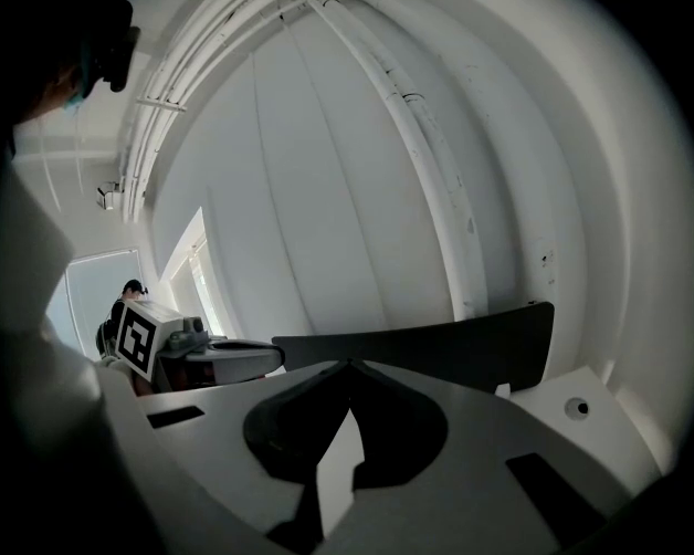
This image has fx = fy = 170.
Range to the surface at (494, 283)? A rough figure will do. 0.35 metres
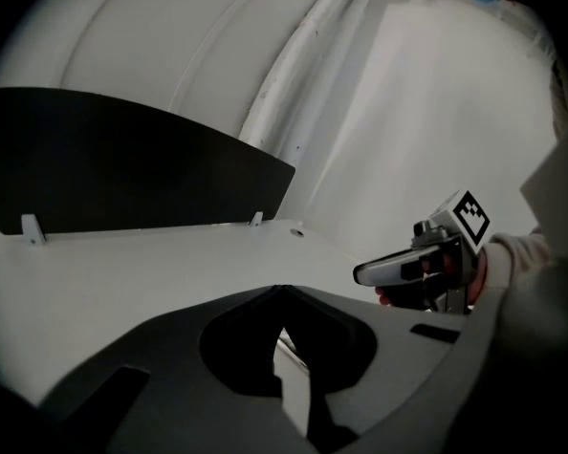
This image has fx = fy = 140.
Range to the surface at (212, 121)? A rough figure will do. 0.33 metres
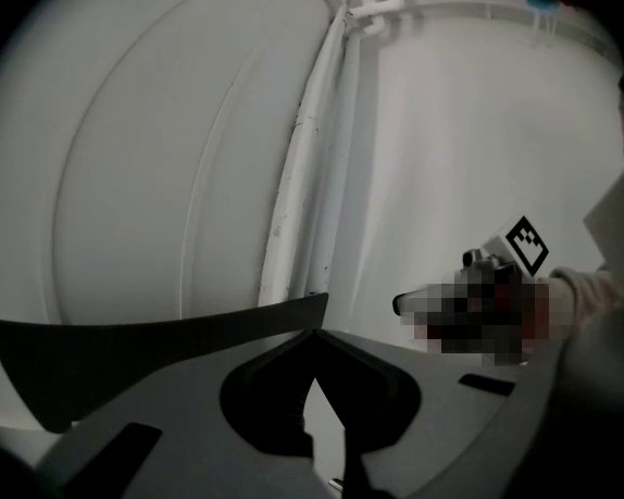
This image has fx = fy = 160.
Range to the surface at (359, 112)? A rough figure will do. 0.86 metres
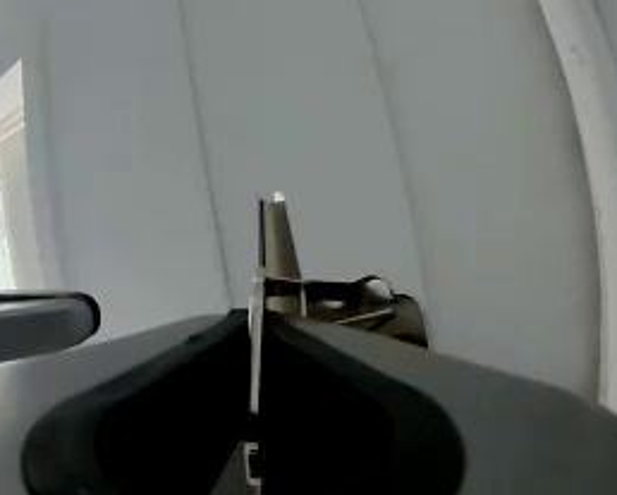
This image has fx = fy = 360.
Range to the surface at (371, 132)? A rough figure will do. 0.44 metres
